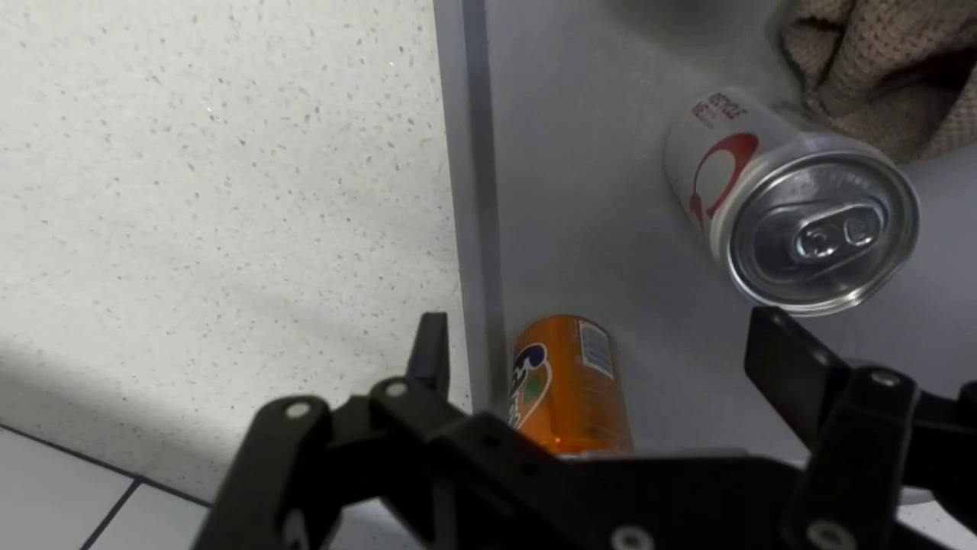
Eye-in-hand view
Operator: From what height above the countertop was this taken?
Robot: About 0.267 m
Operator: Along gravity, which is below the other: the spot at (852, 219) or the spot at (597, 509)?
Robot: The spot at (852, 219)
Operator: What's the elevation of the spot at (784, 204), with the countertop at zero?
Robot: About 0.107 m
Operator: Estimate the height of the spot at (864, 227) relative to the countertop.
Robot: About 0.109 m
